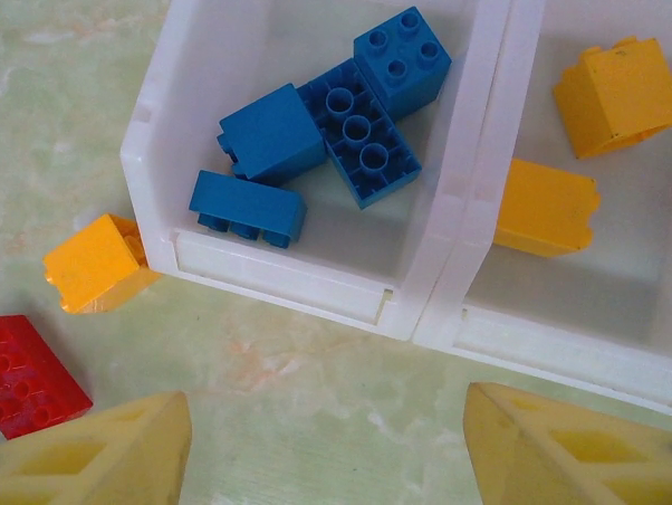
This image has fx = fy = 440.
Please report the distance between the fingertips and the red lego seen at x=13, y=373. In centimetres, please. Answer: 19 centimetres
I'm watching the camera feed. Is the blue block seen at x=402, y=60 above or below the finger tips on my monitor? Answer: above
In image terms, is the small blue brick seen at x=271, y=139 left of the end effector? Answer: yep
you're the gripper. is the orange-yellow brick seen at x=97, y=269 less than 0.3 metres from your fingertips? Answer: yep
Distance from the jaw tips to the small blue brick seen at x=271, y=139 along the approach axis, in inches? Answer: 5 inches
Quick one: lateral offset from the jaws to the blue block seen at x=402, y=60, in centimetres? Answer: 3 centimetres to the right
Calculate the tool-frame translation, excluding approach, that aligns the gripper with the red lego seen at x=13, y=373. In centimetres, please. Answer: 15 centimetres to the left, 8 centimetres down
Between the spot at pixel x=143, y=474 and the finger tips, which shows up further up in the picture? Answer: the finger tips
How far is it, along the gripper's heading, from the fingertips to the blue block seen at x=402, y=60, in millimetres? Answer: 130 millimetres
